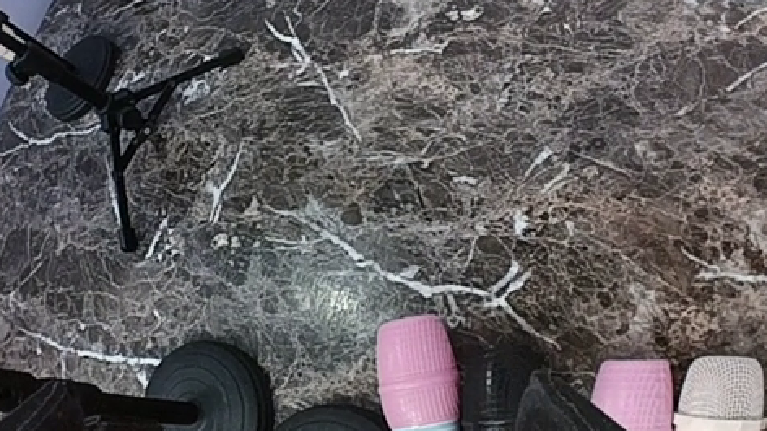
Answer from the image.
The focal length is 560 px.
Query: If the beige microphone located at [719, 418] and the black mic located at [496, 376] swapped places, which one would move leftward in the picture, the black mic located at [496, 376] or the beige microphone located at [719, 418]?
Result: the beige microphone
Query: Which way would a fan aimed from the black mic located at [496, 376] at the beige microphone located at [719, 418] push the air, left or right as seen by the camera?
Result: right
